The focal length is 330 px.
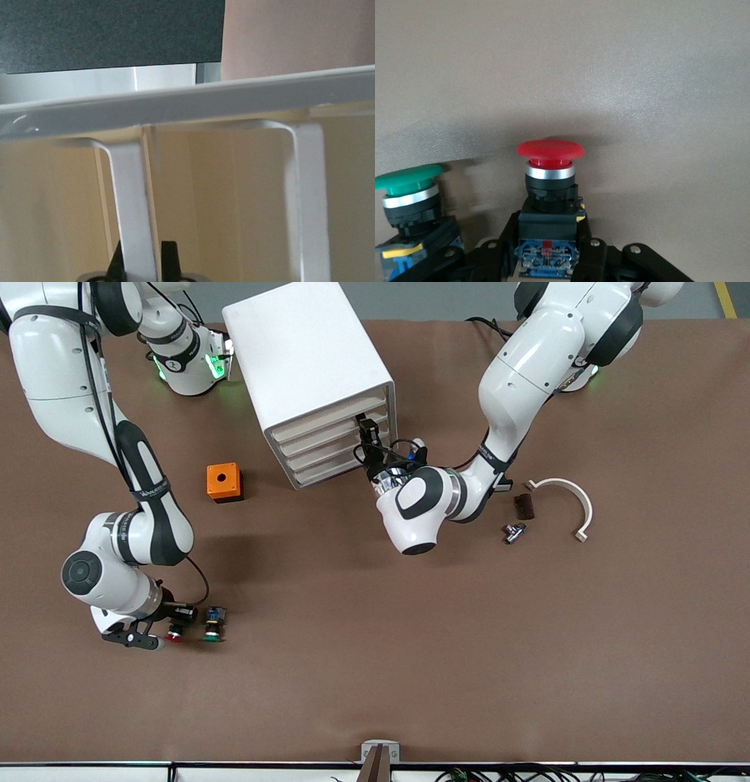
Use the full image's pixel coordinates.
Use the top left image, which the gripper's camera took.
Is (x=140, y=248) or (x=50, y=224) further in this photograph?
(x=50, y=224)

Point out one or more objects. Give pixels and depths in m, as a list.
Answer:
- white strip handle [132,185]: 0.117 m

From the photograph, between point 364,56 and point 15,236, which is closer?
point 15,236

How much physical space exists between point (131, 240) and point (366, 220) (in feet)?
0.47

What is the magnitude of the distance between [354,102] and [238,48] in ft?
1.25

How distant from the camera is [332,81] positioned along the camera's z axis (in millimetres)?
120

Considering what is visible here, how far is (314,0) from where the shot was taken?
0.29m

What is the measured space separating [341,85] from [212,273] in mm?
208

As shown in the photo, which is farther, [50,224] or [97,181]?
[97,181]

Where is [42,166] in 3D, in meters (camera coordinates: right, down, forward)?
(-0.077, 0.014, 0.172)

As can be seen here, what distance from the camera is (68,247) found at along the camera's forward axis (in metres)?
0.19

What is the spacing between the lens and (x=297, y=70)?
1.069 ft

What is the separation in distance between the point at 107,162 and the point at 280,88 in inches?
5.93

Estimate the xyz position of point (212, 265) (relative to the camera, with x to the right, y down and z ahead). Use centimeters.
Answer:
(2.1, 10.5, 27.8)

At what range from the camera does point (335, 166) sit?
0.609ft

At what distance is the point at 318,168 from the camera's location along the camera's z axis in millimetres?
130

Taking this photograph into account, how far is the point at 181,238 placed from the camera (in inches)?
11.07

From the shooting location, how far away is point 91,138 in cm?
11.8
